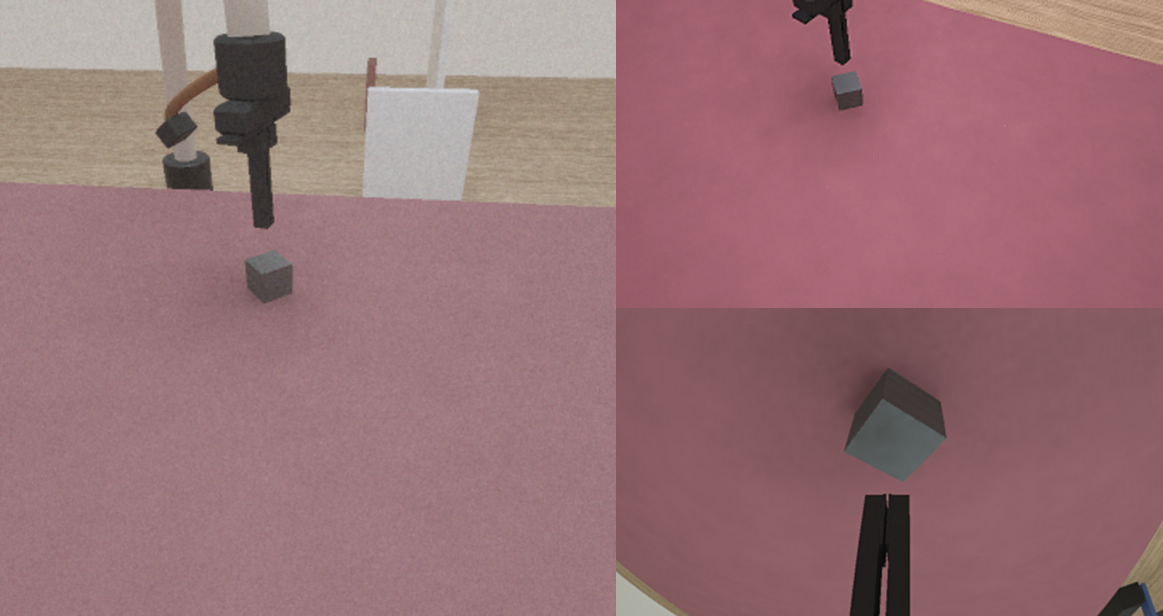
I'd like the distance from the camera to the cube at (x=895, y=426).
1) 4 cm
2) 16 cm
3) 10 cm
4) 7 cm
2
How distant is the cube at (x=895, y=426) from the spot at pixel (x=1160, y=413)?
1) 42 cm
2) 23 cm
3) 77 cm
2
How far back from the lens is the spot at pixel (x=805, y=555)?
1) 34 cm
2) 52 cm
1
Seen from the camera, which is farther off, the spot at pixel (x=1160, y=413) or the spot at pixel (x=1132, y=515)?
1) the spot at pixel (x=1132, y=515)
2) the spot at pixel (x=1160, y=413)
1
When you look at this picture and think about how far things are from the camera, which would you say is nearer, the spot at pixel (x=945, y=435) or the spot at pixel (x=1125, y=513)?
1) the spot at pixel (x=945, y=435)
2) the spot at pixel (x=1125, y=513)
1
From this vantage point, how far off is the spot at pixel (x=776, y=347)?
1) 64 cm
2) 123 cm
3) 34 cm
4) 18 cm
4
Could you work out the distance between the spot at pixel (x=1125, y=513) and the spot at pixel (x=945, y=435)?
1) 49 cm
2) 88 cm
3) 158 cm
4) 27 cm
4
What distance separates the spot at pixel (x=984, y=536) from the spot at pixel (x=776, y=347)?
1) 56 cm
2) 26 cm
2
